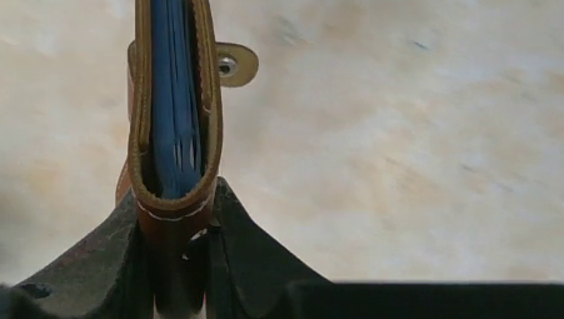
distance camera to the point at <488, 156> (millimetres): 262
depth of the small brown leather card holder located at <175, 119> (millimetres): 116
nearer item, the point at <91, 20> vs the point at <199, 314>: point at <199, 314>
distance camera to the point at <522, 179> (millimetres): 266
nearer the camera, the point at <390, 118> or the point at <225, 292>: point at <225, 292>
lens-to-point at <552, 277> distance (millimetres): 282
